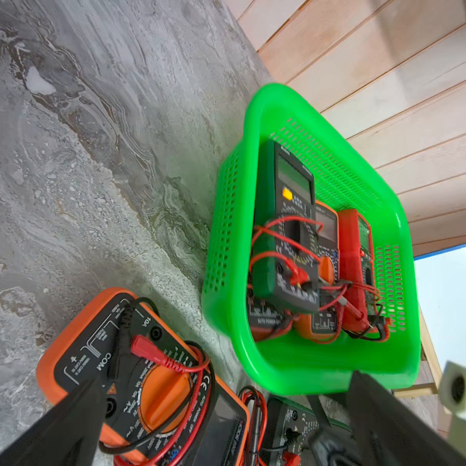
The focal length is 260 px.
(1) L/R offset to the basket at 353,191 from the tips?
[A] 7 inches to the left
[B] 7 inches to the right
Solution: B
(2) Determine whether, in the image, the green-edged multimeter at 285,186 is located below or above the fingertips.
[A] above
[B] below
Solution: A
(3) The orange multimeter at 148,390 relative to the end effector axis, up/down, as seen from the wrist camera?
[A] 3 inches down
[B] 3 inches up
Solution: A
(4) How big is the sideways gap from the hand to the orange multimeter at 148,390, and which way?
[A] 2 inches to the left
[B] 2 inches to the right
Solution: A
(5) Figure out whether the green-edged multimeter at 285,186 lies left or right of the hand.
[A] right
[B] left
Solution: A
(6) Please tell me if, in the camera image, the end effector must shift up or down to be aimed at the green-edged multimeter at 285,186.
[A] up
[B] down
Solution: A
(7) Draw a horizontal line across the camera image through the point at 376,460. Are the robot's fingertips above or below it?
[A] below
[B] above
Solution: B
